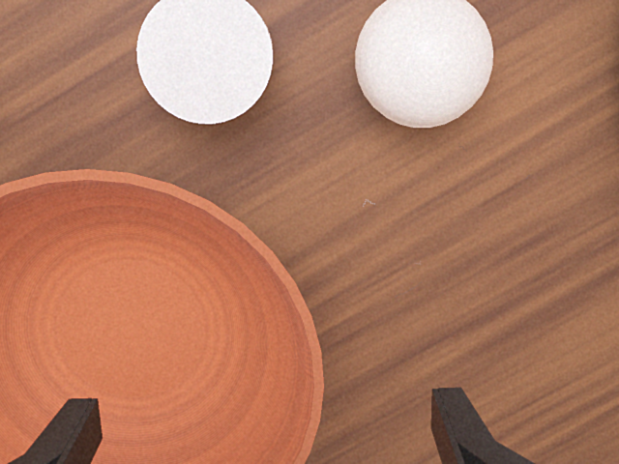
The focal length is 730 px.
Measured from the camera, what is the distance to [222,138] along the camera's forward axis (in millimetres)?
257

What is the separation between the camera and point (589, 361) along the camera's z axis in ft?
0.935

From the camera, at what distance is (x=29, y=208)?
232 mm

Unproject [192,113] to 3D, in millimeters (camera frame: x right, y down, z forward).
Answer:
(-35, -36, 223)

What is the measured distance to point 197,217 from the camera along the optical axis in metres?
0.238

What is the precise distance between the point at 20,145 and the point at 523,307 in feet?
0.630

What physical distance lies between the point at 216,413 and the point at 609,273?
15.6cm

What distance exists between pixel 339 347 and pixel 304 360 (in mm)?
45

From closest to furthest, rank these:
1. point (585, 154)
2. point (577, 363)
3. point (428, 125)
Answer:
point (428, 125)
point (585, 154)
point (577, 363)

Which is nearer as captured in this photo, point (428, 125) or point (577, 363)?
point (428, 125)

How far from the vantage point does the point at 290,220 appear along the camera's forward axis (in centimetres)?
26.5

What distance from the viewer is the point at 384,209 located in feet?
0.872

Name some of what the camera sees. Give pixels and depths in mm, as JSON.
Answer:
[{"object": "bowl", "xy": [103, 328], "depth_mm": 269}, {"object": "cylinder", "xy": [204, 58], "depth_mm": 219}, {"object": "ball", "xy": [424, 60], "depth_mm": 211}]

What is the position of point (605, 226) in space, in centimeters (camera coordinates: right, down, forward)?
(10.9, -0.2, 27.1)

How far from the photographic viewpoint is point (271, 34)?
0.814ft

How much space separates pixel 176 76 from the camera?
0.220 meters

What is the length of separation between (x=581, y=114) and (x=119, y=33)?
16.3 centimetres

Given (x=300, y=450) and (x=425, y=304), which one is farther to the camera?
(x=425, y=304)
